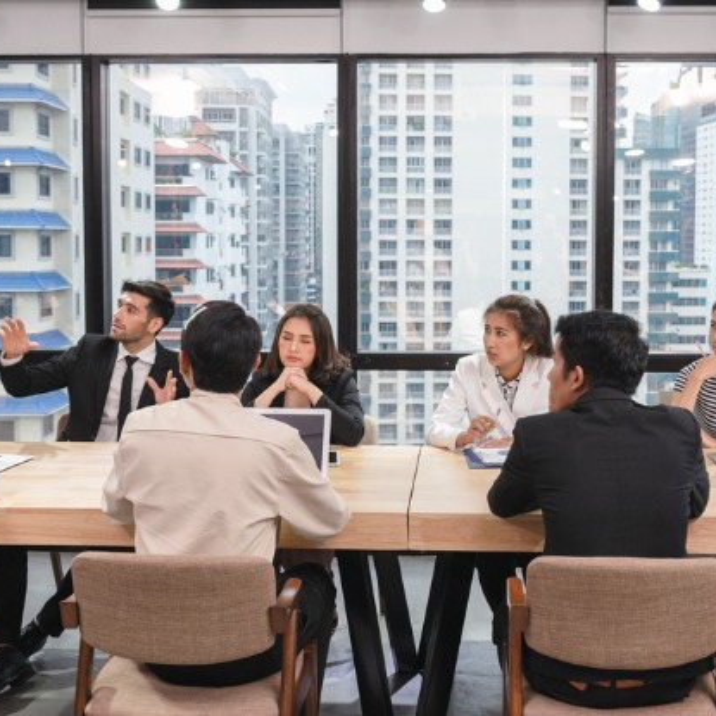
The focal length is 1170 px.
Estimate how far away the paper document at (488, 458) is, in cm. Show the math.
Edge pixels: (461, 451), (509, 451)
Physical size: about 14.5 cm
Size in pixels = 509 - 461 = 48 px
Depth = focal length * physical size / size in pixels = 1170 * 14.5 / 48 = 353.4 cm
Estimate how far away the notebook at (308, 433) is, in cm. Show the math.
Edge pixels: (254, 409), (325, 474)
Physical size: about 26.1 cm
Size in pixels = sqrt((325 - 254)^2 + (474 - 409)^2) = 96 px
Depth = focal length * physical size / size in pixels = 1170 * 26.1 / 96 = 318.1 cm
